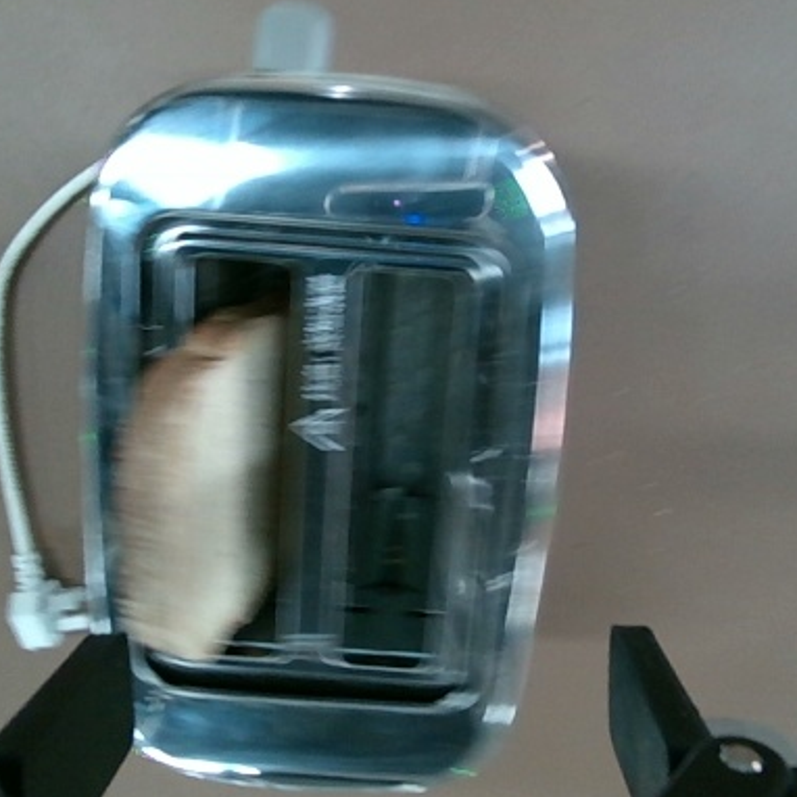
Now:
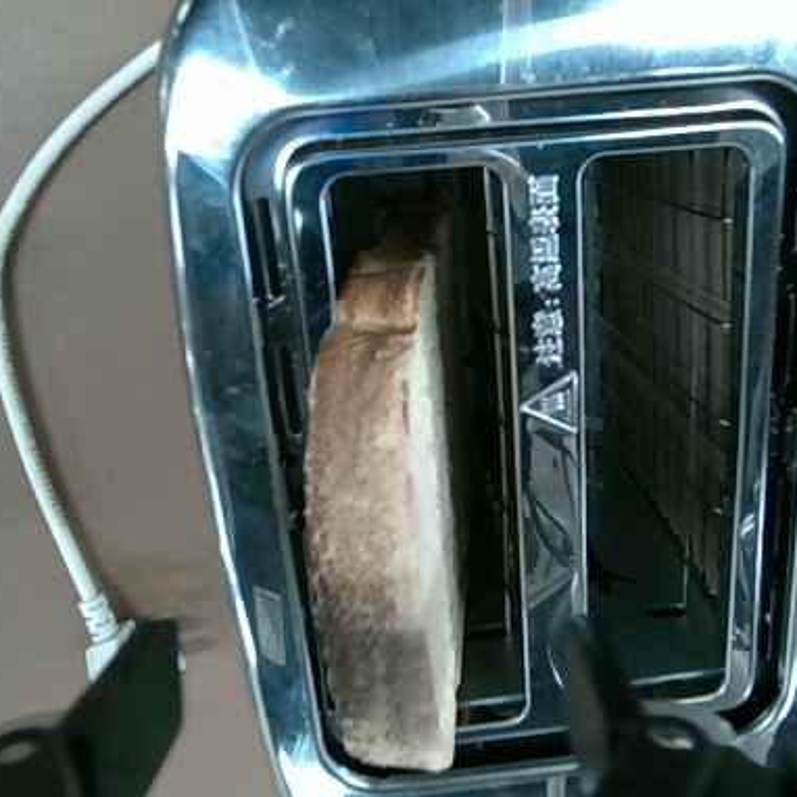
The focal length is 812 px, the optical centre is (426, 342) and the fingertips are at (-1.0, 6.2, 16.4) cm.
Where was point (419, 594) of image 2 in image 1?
[185, 521]
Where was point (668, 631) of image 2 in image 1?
[408, 626]
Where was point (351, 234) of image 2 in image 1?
[219, 299]
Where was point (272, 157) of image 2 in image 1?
[162, 237]
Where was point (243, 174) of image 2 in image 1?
[143, 243]
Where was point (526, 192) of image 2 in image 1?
[322, 284]
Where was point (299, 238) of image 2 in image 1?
[173, 290]
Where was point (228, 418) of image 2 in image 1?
[106, 399]
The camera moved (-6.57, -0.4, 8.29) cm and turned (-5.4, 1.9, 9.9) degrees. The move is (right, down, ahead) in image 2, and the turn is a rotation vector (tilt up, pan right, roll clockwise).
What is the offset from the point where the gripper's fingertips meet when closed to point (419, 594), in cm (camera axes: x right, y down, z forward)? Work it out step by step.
Match in image 1: (185, 521)
Lens distortion: small
Without the rotation = (185, 521) rotated by (5.4, -1.9, -9.9) degrees = (188, 484)
Disparity in x = 188 − 419 = -231 px
Pixels from centre = 188 − 426 = -238 px
Depth = (focal length × move right − pixels from centre × move ahead) ÷ disparity = (812 × (-6.57) − (-238) × 8.29) ÷ (-231) = (-5334.84 − (-1973.02)) ÷ (-231) = -3361.82 ÷ (-231) = 14.6 cm
Right of the camera = (x − centre x) × depth ÷ focal length = (419 − 426) × 14.6 ÷ 812 = -0.1 cm
Down from the camera = (y − centre y) × depth ÷ focal length = (594 − 342) × 14.6 ÷ 812 = 4.5 cm
From the fingertips = (right, down, depth) − fingertips = (-0.1, 4.5, 14.6) − (-1.0, 6.2, 16.4) = (0.9, -1.7, -1.8) cm
Would the fingertips close on that exact spot? no
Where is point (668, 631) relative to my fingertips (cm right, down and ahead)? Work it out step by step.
Match in image 1: (408, 626)
Lens distortion: small
Without the rotation = (408, 626) rotated by (5.4, -1.9, -9.9) degrees = (423, 544)
Disparity in x = 423 − 668 = -245 px
Pixels from centre = 423 − 426 = -3 px
Depth = (focal length × move right − pixels from centre × move ahead) ÷ disparity = (812 × (-6.57) − (-3) × 8.29) ÷ (-245) = (-5334.84 − (-24.87)) ÷ (-245) = -5309.97 ÷ (-245) = 21.7 cm
Right of the camera = (x − centre x) × depth ÷ focal length = (668 − 426) × 21.7 ÷ 812 = 6.5 cm
Down from the camera = (y − centre y) × depth ÷ focal length = (631 − 342) × 21.7 ÷ 812 = 7.7 cm
From the fingertips = (right, down, depth) − fingertips = (6.5, 7.7, 21.7) − (-1.0, 6.2, 16.4) = (7.5, 1.5, 5.3) cm
Would the fingertips close on that exact spot? no
